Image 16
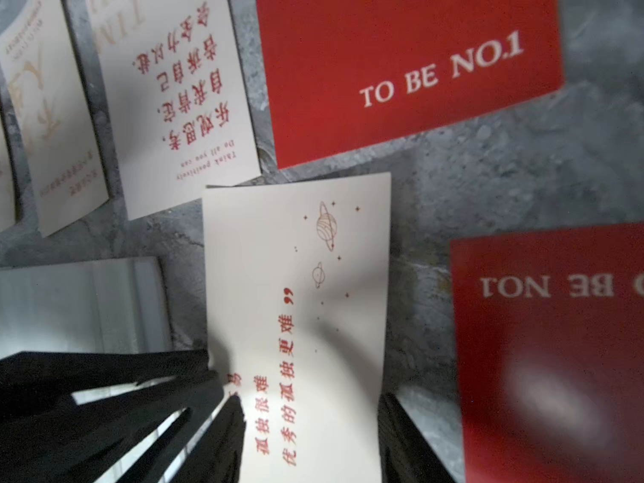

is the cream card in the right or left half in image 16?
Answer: left
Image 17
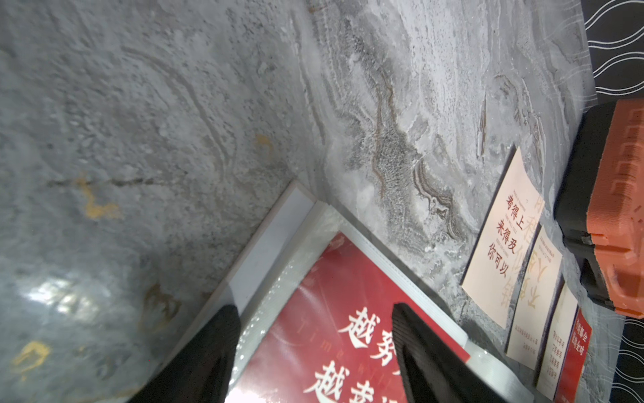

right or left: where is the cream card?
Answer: right
